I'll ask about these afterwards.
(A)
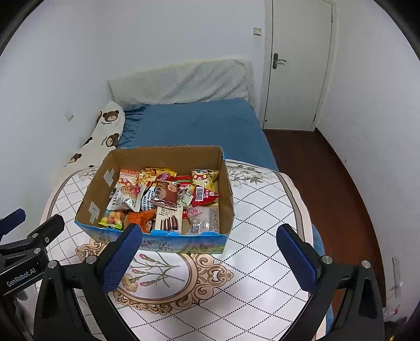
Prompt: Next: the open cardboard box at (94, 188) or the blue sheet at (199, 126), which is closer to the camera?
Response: The open cardboard box.

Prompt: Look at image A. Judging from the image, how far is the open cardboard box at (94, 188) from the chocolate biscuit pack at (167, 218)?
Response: Roughly 226 millimeters in a straight line.

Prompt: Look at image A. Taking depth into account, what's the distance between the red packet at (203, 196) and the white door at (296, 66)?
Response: Estimated: 2029 millimeters.

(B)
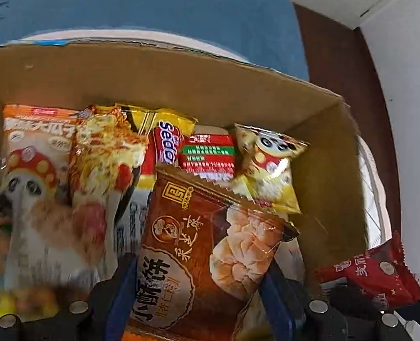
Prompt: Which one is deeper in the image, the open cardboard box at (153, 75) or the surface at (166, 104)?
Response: The surface at (166, 104) is the farther one.

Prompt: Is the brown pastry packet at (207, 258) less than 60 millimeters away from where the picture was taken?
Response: no

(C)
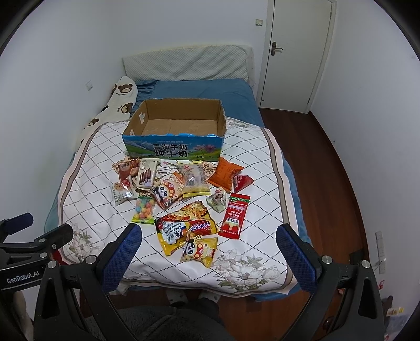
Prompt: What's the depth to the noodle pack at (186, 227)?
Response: Estimated at 438 millimeters.

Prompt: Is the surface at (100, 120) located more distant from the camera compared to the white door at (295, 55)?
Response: no

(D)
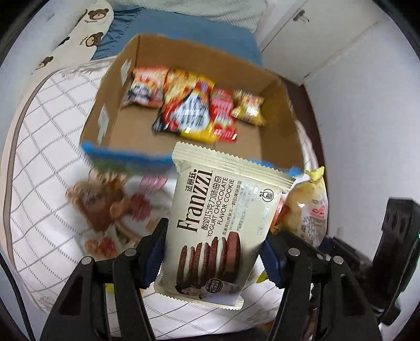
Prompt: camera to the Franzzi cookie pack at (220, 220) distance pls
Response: It's about 92 millimeters away.

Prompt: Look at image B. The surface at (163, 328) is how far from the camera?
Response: That's 94 millimeters.

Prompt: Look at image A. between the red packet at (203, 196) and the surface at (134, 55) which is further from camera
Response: It would be the surface at (134, 55).

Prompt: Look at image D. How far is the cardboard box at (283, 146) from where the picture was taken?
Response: It's 284 millimeters away.

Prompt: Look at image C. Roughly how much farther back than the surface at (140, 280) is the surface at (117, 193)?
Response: Around 78 millimeters, I think.

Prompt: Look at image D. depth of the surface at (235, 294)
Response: Estimated at 94 millimeters.

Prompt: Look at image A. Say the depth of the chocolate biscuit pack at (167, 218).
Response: Close to 375 millimeters.

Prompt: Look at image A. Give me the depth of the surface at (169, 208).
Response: Around 391 millimeters.

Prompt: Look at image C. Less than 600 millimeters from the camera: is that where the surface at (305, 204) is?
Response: no

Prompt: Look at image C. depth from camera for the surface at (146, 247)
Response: 426 millimeters from the camera.

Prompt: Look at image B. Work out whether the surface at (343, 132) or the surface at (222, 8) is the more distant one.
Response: The surface at (222, 8) is farther.

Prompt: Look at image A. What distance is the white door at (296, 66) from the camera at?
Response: 1394 millimeters.

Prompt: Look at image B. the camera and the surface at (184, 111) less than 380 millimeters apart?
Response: yes

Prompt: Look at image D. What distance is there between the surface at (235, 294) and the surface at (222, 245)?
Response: The distance is about 45 millimeters.

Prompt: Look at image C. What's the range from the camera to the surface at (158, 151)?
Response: That's 550 millimeters.

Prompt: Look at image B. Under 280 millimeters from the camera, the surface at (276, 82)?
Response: yes

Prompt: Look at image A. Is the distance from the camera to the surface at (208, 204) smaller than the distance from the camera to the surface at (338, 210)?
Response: yes

